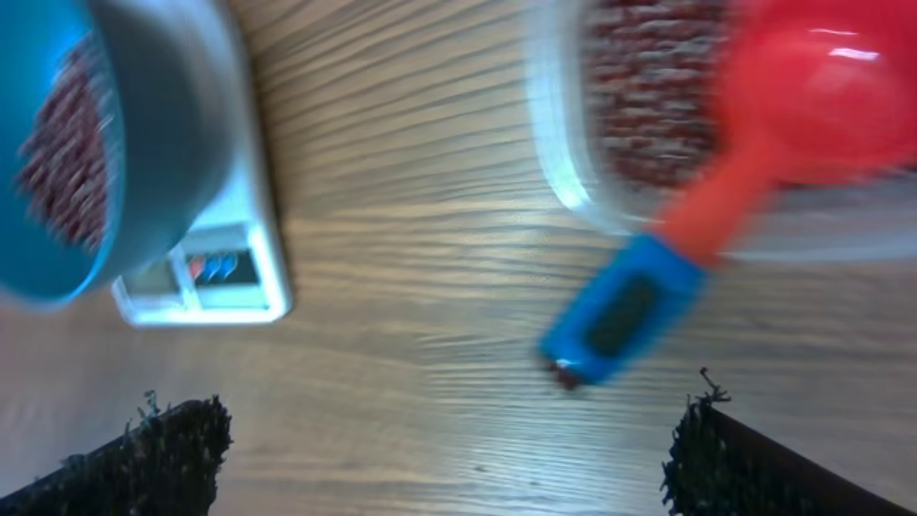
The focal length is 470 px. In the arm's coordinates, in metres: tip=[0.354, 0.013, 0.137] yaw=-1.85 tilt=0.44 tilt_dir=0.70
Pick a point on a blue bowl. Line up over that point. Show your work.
Blue bowl: at (164, 151)
Where the gripper would land: (564, 276)
Error right in the picture: about -0.180 m
Error up in the picture: about 0.059 m
Picture right, in the arm's axes = (cos(yaw), sin(yaw)) = (cos(-1.85), sin(-1.85)) = (-0.276, -0.961)
Picture up, in the arm's axes = (-sin(yaw), cos(yaw)) = (0.961, -0.276)
Move = error right * picture right + error up * picture up = -0.180 * (-0.276, -0.961) + 0.059 * (0.961, -0.276) = (0.106, 0.157) m
Goal = tip + move = (0.354, 0.013) + (0.106, 0.157) = (0.460, 0.170) m
Distance to move = sqrt(0.106^2 + 0.157^2) = 0.189 m
Lined up to begin with (within 0.02 m)? 0.189 >= 0.02, so no
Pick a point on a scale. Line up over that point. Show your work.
Scale: at (218, 284)
Where the gripper would land: (564, 276)
Error right in the picture: about -0.216 m
Error up in the picture: about -0.023 m
Picture right, in the arm's axes = (cos(yaw), sin(yaw)) = (cos(-1.85), sin(-1.85)) = (-0.276, -0.961)
Picture up, in the arm's axes = (-sin(yaw), cos(yaw)) = (0.961, -0.276)
Move = error right * picture right + error up * picture up = -0.216 * (-0.276, -0.961) + (-0.023) * (0.961, -0.276) = (0.038, 0.214) m
Goal = tip + move = (0.354, 0.013) + (0.038, 0.214) = (0.392, 0.227) m
Distance to move = sqrt(0.038^2 + 0.214^2) = 0.217 m
Lined up to begin with (within 0.02 m)? 0.217 >= 0.02, so no
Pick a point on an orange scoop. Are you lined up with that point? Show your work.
Orange scoop: at (817, 83)
Where the gripper would land: (564, 276)
Error right in the picture: about 0.081 m
Error up in the picture: about 0.078 m
Picture right, in the arm's axes = (cos(yaw), sin(yaw)) = (cos(-1.85), sin(-1.85)) = (-0.276, -0.961)
Picture up, in the arm's axes = (-sin(yaw), cos(yaw)) = (0.961, -0.276)
Move = error right * picture right + error up * picture up = 0.081 * (-0.276, -0.961) + 0.078 * (0.961, -0.276) = (0.053, -0.099) m
Goal = tip + move = (0.354, 0.013) + (0.053, -0.099) = (0.407, -0.086) m
Distance to move = sqrt(0.053^2 + (-0.099)^2) = 0.112 m
Lined up (within 0.02 m)? 0.112 >= 0.02, so no
